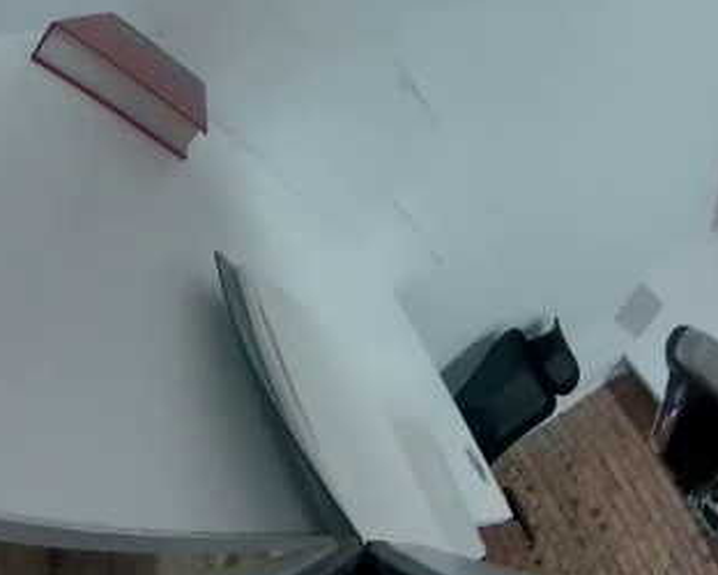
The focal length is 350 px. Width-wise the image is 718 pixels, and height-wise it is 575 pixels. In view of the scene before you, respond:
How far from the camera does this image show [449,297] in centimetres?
97.1

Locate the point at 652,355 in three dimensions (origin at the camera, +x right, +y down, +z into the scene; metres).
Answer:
(1.311, 0.231, 1.260)

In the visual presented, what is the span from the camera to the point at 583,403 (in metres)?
1.46

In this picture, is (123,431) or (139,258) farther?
(139,258)

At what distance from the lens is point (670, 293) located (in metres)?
1.21

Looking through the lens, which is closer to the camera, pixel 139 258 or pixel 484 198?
pixel 139 258

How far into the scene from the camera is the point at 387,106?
61.0 centimetres

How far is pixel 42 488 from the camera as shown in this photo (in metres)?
0.07

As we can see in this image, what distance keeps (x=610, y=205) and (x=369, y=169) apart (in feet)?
2.54

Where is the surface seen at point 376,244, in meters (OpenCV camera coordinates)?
(0.038, -0.095, 0.785)

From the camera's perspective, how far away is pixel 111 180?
8.06 inches

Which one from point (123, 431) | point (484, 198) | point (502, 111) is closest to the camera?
point (123, 431)

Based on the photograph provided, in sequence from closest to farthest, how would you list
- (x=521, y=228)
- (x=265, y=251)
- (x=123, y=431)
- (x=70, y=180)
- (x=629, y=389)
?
(x=123, y=431) < (x=70, y=180) < (x=265, y=251) < (x=521, y=228) < (x=629, y=389)

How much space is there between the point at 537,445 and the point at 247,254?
67.70 inches

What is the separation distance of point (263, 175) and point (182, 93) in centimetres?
20.7

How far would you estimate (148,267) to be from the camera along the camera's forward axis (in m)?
0.18

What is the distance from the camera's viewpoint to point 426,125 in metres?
0.65

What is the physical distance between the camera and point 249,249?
0.32 m

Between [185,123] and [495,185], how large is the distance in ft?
2.20

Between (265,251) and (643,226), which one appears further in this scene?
(643,226)

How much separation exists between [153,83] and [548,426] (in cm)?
186.6

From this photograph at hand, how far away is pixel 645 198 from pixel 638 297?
557mm

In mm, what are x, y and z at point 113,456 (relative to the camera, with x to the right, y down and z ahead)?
(-86, 54, 95)
